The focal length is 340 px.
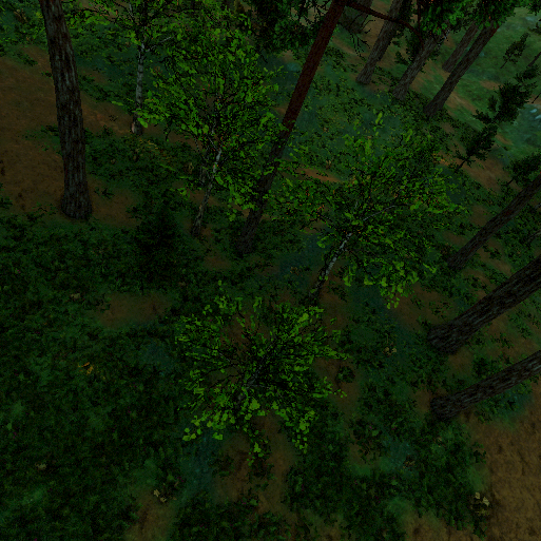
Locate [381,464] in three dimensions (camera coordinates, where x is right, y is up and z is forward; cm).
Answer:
(384, -675, 1116)

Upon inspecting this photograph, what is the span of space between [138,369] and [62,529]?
4.42 m

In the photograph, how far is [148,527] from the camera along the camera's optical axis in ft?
27.5

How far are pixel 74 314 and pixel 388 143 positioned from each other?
24524 millimetres

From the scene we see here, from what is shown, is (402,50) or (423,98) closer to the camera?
(423,98)

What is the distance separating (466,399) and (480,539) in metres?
4.50

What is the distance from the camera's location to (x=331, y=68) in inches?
1149

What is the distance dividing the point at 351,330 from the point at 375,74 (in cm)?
2610

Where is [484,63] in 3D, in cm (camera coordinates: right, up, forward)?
(2544, 2429, 4158)

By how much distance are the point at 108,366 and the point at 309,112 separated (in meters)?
22.7

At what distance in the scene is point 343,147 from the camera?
26.3 meters

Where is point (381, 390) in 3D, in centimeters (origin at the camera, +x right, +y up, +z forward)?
(443, -485, 1309)

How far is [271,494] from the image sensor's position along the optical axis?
31.7 feet

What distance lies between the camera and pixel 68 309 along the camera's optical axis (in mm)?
11337

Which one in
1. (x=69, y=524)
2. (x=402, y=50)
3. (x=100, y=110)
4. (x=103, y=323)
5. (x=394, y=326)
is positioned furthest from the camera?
(x=402, y=50)

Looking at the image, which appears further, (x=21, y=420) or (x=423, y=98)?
(x=423, y=98)

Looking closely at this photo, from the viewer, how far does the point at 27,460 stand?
8.62 metres

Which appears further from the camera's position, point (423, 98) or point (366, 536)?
point (423, 98)

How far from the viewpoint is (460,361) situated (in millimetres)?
14703

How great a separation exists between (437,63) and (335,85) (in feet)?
65.5

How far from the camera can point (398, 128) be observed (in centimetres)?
2733

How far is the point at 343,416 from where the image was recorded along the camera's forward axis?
1204cm

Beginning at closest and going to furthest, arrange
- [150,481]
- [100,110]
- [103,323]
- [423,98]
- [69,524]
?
[69,524], [150,481], [103,323], [100,110], [423,98]
